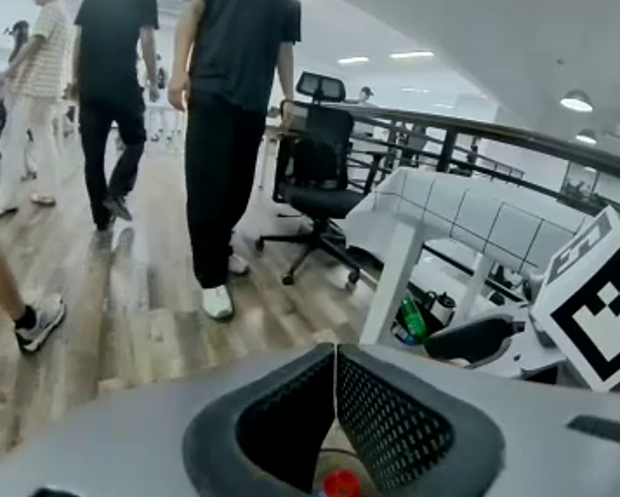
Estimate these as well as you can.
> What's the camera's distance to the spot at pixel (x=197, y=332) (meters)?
0.987
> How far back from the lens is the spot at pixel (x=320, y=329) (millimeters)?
1123
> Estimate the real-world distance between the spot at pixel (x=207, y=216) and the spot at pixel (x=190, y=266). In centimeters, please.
49.3
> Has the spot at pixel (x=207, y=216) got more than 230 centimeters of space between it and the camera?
no
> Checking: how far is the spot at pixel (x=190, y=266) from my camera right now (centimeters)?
136.1
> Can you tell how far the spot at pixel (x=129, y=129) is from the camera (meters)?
1.401
